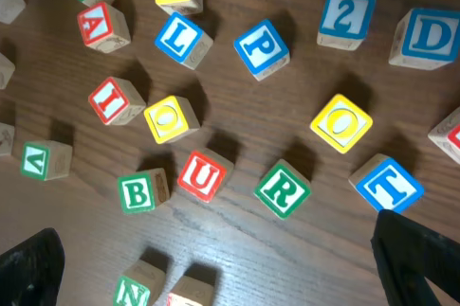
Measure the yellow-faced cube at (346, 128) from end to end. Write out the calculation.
Real size ≈ 3.0 cm
Endpoints: (323, 109), (360, 139)
Size in the image = sqrt((360 - 323)^2 + (139 - 109)^2) = 48 px
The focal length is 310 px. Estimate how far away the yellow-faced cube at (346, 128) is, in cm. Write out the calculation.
Depth = focal length * real size / size in the image = 310 * 3.0 / 48 = 19.4 cm
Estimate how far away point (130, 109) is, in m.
0.256
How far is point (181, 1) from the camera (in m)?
0.234
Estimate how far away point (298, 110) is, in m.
0.240
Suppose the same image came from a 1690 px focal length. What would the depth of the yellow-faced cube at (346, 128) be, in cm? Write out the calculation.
Depth = focal length * real size / size in the image = 1690 * 3.0 / 48 = 105.6 cm
